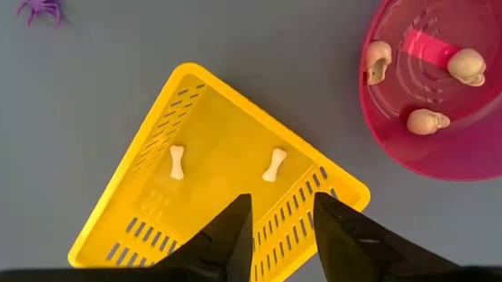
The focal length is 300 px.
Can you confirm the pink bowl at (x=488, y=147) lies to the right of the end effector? yep
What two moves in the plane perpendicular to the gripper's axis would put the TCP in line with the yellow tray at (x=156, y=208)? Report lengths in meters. left 0.087m; down 0.057m
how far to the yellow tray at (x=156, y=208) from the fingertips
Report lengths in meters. 0.145m
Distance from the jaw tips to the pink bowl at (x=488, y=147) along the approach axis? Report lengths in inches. 2.4in
